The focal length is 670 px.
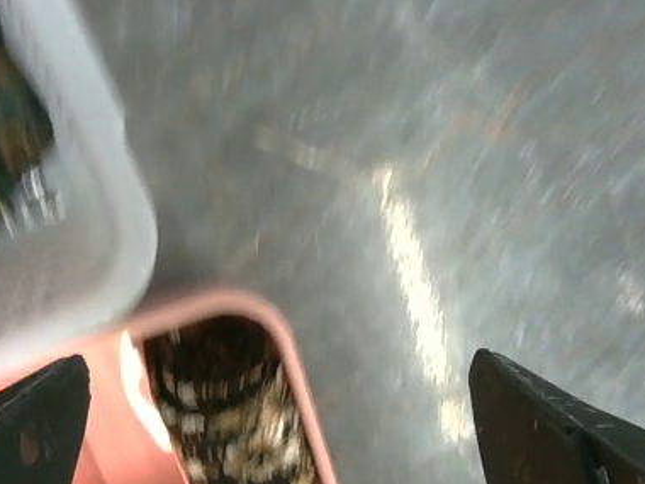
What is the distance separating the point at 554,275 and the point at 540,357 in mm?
50

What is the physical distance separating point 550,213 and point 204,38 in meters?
0.214

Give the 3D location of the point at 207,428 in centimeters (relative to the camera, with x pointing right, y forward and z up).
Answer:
(-4.7, 26.9, -7.7)

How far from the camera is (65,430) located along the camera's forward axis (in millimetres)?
127

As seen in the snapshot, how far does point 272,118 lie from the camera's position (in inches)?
13.64

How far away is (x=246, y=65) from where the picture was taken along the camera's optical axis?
0.340 meters

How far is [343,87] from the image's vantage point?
1.157 feet

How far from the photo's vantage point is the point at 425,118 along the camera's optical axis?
0.365 m

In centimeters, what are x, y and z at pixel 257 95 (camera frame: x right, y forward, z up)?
(-3.4, 34.3, 7.4)

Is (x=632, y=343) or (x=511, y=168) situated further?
(x=632, y=343)

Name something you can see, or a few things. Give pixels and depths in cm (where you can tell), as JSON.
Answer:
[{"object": "white mesh basket", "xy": [82, 242]}, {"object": "brown-and-tan speckled coil", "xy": [236, 430], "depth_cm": 26.8}]

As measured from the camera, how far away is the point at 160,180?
0.338 metres

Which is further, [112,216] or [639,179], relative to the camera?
[639,179]

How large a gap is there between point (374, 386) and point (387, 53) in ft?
0.597

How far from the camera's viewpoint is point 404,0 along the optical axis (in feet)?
1.160

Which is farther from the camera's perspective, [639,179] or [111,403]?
[639,179]

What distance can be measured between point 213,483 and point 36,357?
0.315 feet

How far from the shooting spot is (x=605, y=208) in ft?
1.300
